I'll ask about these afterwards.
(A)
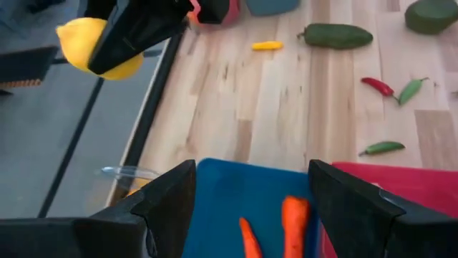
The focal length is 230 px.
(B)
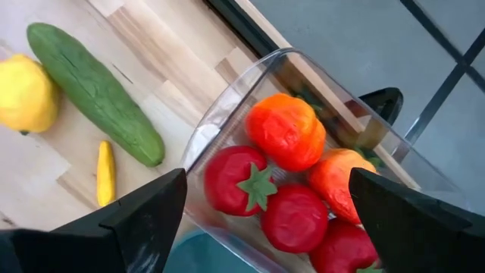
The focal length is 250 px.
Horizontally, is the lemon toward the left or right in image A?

Left.

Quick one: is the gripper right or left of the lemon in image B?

Right.

